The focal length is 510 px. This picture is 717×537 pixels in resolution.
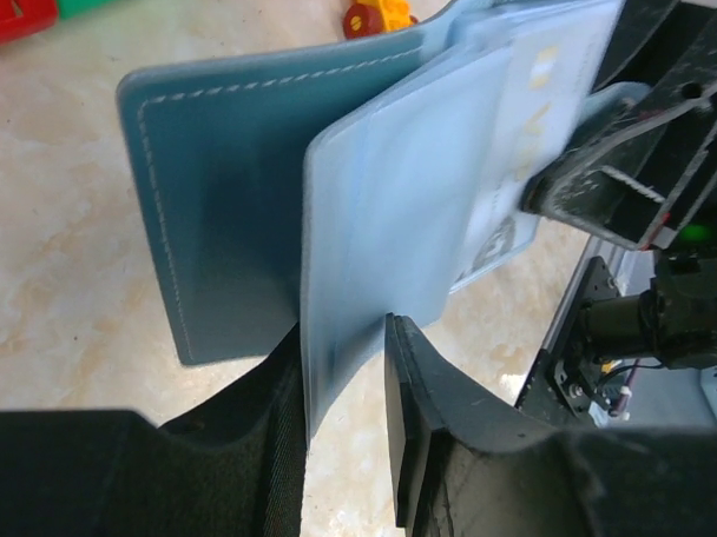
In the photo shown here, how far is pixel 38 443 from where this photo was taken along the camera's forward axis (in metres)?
0.032

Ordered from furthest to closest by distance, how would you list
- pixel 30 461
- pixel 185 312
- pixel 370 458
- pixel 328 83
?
pixel 370 458 > pixel 185 312 > pixel 328 83 > pixel 30 461

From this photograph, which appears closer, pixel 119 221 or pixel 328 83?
pixel 328 83

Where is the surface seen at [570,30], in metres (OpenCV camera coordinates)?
(0.056, -0.064, 0.135)

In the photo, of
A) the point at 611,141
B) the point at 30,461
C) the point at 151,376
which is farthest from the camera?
the point at 151,376

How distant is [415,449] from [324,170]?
55 mm

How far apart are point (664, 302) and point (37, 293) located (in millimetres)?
475

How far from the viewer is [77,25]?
239 millimetres

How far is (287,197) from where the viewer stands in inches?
4.20

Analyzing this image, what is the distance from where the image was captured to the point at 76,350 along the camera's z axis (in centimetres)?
21.5

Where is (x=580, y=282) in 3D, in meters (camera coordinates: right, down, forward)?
(0.242, 0.015, 0.554)

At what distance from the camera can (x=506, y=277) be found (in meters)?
0.461

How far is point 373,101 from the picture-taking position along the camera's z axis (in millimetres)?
92

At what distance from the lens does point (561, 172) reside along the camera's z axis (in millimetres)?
171

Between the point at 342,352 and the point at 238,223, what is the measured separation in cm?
4.5

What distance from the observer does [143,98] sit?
81 mm

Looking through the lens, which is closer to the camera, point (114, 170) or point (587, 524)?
point (587, 524)

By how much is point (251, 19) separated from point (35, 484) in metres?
0.333

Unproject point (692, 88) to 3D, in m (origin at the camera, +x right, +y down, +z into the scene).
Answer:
(0.127, -0.068, 0.191)

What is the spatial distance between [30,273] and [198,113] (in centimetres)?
16.6

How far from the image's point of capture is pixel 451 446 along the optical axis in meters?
0.068

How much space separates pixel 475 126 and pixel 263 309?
6.9 cm

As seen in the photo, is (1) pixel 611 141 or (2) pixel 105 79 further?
(2) pixel 105 79
